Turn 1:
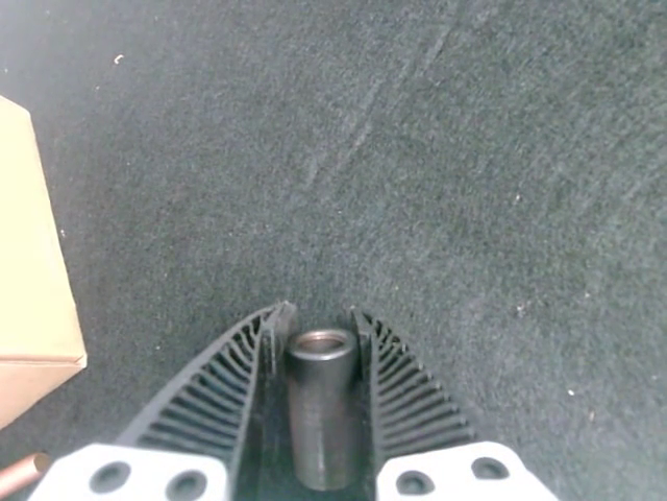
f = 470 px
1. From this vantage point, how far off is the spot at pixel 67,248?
Approximately 219 mm.
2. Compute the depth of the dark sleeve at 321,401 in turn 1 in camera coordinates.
Approximately 116 mm.
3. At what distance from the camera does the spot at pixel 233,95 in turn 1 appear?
Approximately 197 mm.
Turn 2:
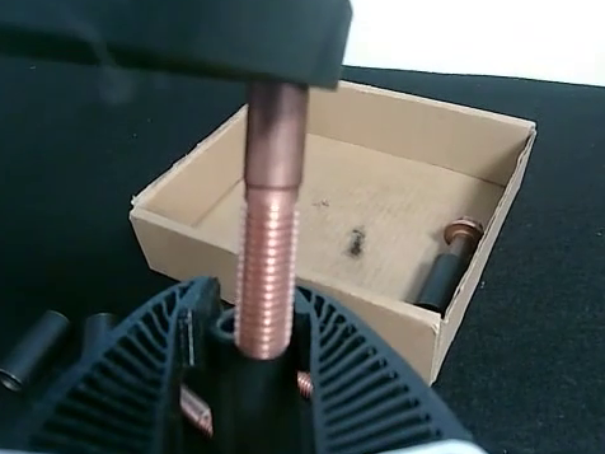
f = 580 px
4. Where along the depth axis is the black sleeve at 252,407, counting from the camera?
Approximately 116 mm.
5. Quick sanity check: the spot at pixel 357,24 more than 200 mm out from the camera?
Yes.
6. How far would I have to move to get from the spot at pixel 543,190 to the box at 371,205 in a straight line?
Approximately 98 mm.
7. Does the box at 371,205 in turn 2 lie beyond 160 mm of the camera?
Yes.
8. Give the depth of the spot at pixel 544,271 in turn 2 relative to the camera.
Approximately 291 mm.
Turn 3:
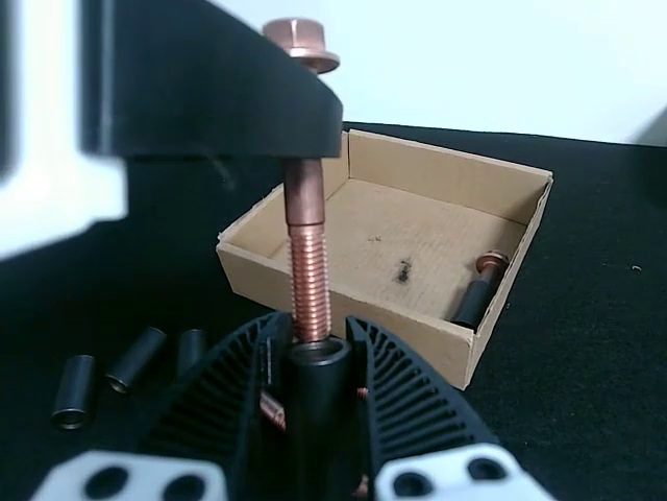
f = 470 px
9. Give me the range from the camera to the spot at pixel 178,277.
Approximately 328 mm.
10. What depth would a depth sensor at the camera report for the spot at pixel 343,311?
Approximately 259 mm.
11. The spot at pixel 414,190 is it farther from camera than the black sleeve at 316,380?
Yes.
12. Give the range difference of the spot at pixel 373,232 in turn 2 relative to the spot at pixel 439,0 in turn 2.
Approximately -98 mm.
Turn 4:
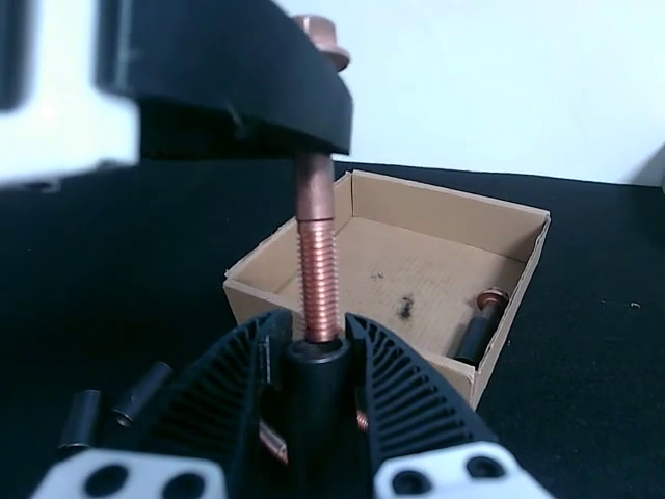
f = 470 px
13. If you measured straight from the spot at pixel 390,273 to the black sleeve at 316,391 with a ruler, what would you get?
Approximately 225 mm.
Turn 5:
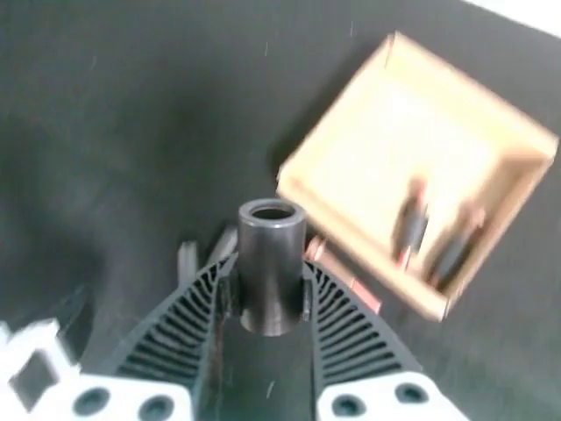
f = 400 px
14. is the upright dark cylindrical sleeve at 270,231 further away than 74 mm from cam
Yes.
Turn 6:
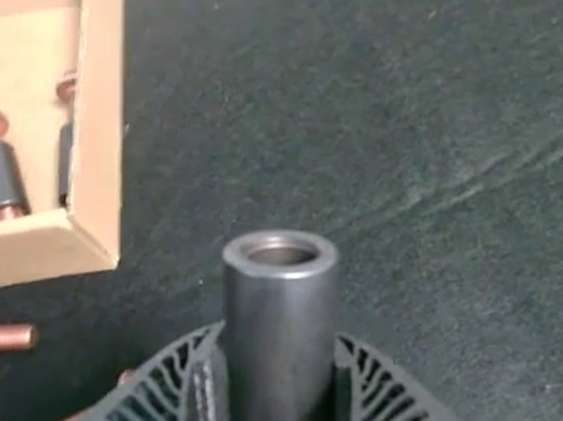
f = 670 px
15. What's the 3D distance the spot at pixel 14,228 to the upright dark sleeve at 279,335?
Approximately 152 mm.
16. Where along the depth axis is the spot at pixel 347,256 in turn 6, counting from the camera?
Approximately 251 mm.
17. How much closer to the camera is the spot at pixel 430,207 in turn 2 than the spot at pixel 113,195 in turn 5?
52 mm.
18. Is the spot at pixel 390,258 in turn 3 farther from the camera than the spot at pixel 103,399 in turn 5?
Yes.
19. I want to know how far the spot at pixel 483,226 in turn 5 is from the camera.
Approximately 313 mm.
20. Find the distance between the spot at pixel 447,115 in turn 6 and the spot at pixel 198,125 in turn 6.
Approximately 103 mm.
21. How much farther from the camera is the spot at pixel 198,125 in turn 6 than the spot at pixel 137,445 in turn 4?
210 mm.
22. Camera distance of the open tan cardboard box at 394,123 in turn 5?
Approximately 348 mm.
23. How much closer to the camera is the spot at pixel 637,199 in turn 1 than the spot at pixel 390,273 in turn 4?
209 mm.
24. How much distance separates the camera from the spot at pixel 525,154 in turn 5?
Approximately 317 mm.
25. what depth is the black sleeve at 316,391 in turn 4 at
Approximately 112 mm.
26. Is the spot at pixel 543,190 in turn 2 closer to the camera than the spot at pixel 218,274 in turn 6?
No.
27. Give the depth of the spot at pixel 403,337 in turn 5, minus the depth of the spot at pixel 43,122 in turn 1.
66 mm.
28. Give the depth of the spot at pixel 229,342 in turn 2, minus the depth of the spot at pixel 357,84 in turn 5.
-215 mm.
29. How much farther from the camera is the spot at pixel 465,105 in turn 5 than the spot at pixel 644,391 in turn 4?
76 mm.
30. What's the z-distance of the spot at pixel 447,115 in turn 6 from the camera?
Approximately 270 mm.
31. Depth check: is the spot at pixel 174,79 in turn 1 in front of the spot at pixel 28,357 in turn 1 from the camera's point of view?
No.
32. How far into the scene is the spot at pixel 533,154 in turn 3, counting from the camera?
Approximately 399 mm.
